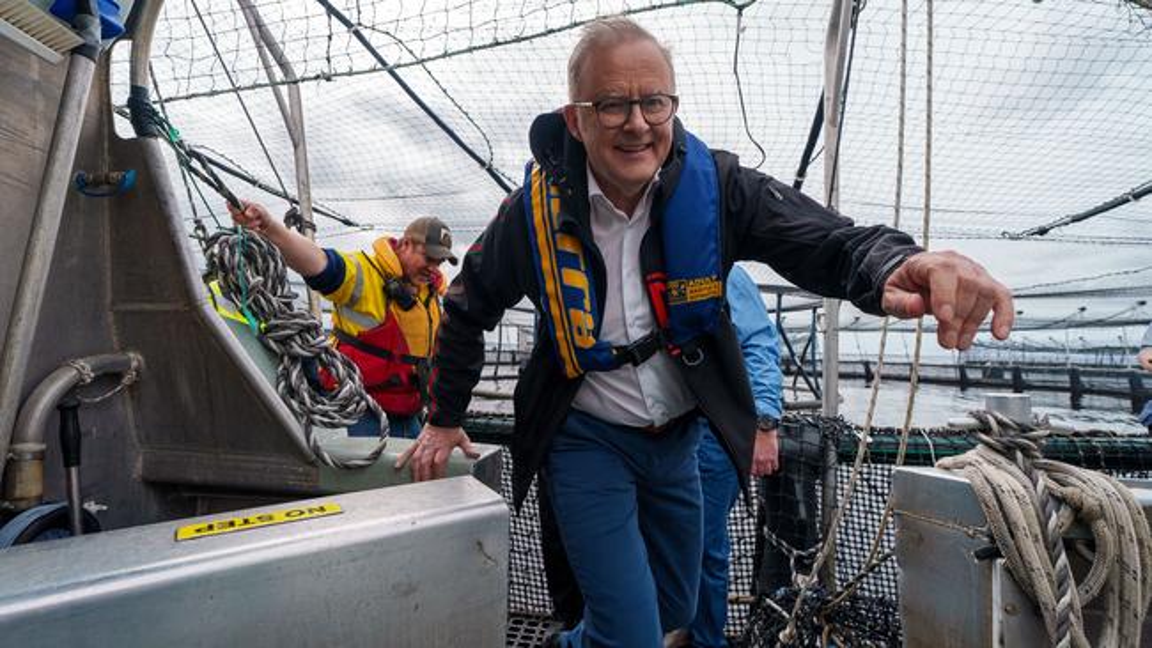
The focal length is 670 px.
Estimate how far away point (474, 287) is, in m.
1.075
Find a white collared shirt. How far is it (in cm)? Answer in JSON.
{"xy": [628, 324], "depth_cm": 101.5}
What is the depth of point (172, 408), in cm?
102.1
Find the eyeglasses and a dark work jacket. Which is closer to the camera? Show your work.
Eyeglasses: at (624, 108), depth ≈ 92.5 cm
Dark work jacket: at (720, 372), depth ≈ 101.9 cm
Compare the depths: 92.5 < 101.9
Closer: eyeglasses
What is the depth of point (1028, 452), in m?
0.863
